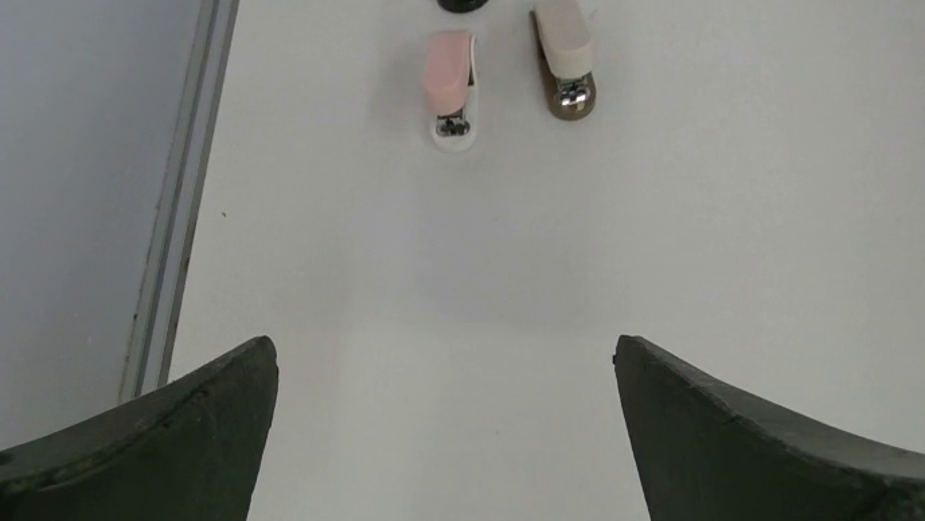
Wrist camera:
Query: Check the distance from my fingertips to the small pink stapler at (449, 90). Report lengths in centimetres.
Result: About 18.7cm.
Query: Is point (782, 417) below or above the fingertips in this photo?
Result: Below.
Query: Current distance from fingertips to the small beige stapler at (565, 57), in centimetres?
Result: About 19.7cm.
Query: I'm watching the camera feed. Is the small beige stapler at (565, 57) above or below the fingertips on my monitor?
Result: Above.
